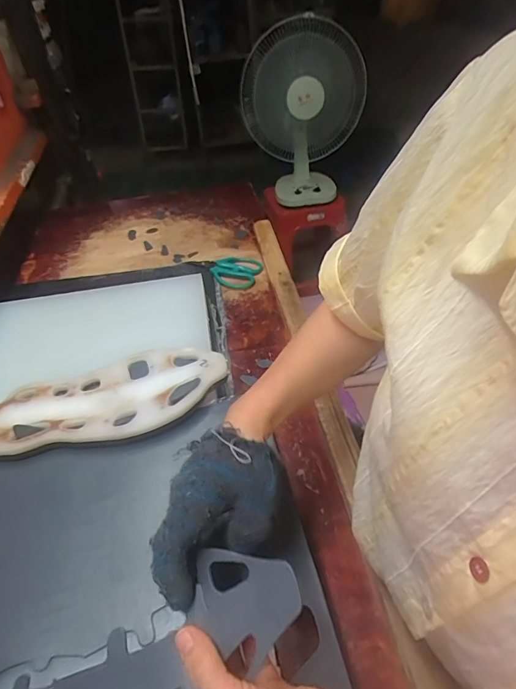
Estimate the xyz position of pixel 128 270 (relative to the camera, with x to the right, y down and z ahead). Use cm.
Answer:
(-24.6, -14.0, 79.0)

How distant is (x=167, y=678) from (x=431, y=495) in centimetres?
20.2

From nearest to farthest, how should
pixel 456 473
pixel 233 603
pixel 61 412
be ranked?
pixel 456 473, pixel 233 603, pixel 61 412

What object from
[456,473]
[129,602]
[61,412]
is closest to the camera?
[456,473]

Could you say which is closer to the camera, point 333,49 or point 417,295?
point 417,295

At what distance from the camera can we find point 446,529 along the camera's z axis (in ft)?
0.720

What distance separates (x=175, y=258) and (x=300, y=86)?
0.848 m

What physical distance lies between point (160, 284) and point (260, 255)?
0.673 feet

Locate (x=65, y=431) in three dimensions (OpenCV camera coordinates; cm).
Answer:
(-20.8, 9.3, 44.7)

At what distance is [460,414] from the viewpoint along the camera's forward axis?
0.674 feet

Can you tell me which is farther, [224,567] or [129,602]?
[129,602]

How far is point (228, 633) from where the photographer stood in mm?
267

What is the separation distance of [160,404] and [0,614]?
0.731 feet

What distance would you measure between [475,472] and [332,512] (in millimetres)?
273

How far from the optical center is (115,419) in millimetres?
455

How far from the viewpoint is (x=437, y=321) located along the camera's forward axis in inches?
8.56

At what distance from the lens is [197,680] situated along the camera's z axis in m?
0.240

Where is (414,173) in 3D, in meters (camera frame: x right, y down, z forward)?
(0.094, -0.103, 0.251)

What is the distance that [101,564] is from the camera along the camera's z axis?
37.1 centimetres

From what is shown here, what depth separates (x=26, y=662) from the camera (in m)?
0.320

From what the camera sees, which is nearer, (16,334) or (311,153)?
(16,334)

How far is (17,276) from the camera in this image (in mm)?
795

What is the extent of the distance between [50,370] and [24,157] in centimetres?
48.8
